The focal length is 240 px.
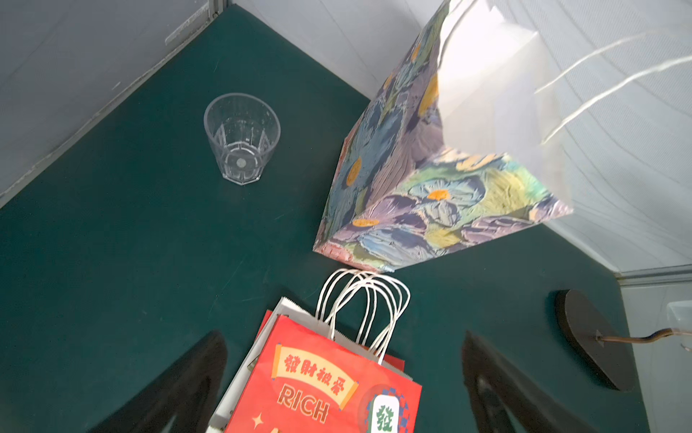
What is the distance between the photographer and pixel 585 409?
453mm

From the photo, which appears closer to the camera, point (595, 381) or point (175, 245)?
point (175, 245)

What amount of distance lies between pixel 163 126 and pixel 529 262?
72.3 centimetres

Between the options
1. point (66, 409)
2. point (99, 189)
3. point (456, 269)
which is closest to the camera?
point (66, 409)

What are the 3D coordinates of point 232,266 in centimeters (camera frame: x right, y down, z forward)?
(-13.9, 6.9, 30.8)

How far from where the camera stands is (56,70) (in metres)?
0.271

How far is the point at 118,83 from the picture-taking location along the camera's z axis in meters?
0.343

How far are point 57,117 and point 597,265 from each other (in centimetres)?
109.5

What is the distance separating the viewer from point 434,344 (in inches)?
14.93

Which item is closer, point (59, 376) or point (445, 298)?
point (59, 376)

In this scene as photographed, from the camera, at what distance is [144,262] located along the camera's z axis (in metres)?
0.276

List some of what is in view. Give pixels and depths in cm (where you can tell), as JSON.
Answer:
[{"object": "floral bag", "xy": [404, 194], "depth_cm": 18.4}, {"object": "clear faceted tumbler", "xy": [241, 138]}]

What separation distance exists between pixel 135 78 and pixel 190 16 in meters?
0.145

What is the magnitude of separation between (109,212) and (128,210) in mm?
17

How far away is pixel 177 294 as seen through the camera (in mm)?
278

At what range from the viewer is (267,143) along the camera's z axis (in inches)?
12.49

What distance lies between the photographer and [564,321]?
1.623 feet

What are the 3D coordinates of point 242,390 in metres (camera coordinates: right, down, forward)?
(-0.109, 0.186, 0.266)
